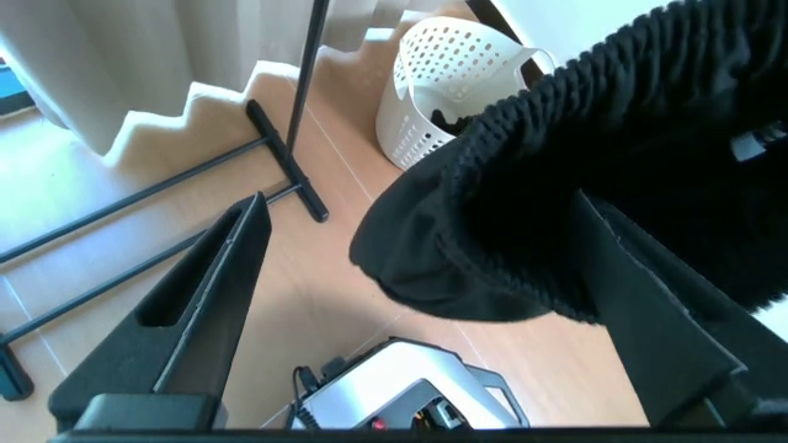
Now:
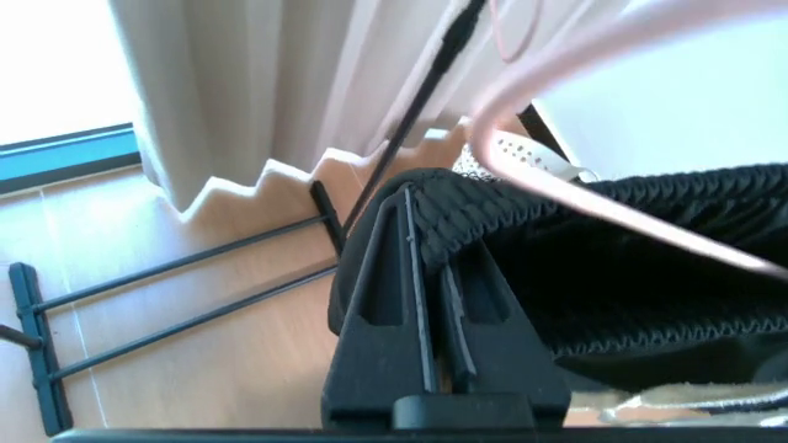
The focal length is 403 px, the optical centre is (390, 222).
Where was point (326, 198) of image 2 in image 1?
[265, 118]
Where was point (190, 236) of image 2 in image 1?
[119, 179]
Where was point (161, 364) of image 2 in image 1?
[115, 314]
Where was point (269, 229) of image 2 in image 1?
[206, 160]
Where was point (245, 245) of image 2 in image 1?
[183, 180]
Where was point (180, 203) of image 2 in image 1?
[97, 147]
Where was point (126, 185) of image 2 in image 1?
[31, 130]
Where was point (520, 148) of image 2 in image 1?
[467, 35]
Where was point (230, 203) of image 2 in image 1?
[158, 138]
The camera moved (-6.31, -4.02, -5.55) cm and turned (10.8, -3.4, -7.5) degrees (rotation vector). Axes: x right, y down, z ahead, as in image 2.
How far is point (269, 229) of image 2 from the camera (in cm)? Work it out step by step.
Same point in image 1: (206, 160)
Lens distortion: small
Corrected for the turn = (206, 160) rotated by (-10.8, 3.4, 7.5) degrees = (241, 216)
Disparity in x = 241 − 269 = -28 px
Pixels from centre = 241 − 390 = -149 px
Depth = (focal length × move right − pixels from centre × move ahead) ÷ disparity = (403 × (-6.31) − (-149) × (-5.55)) ÷ (-28) = (-2542.93 − 826.95) ÷ (-28) = -3369.88 ÷ (-28) = 120.4 cm
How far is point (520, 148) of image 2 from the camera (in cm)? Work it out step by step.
Same point in image 1: (467, 35)
Lens distortion: small
Corrected for the turn = (467, 35) rotated by (-10.8, 3.4, 7.5) degrees = (504, 131)
Disparity in y = 131 − 148 = -17 px
Pixels from centre = 131 − 222 = -91 px
Depth = (focal length × move down − pixels from centre × move ahead) ÷ disparity = (403 × (-4.02) − (-91) × (-5.55)) ÷ (-17) = (-1620.06 − 505.05) ÷ (-17) = -2125.11 ÷ (-17) = 125.0 cm
